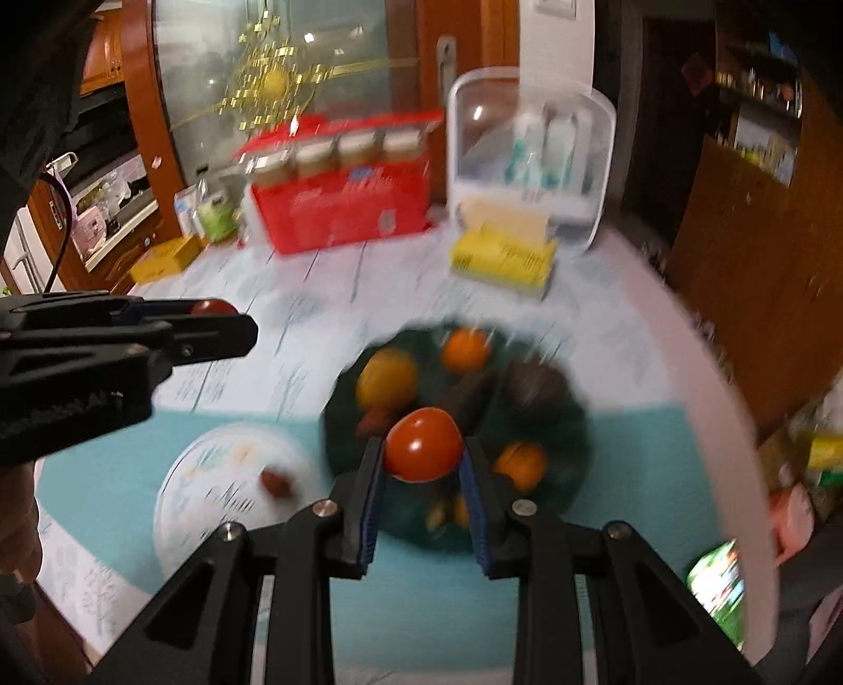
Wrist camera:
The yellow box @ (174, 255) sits 50.4 cm from the camera.
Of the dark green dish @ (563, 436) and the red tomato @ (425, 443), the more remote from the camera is the dark green dish.
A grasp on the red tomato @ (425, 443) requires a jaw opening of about 2.7 cm.
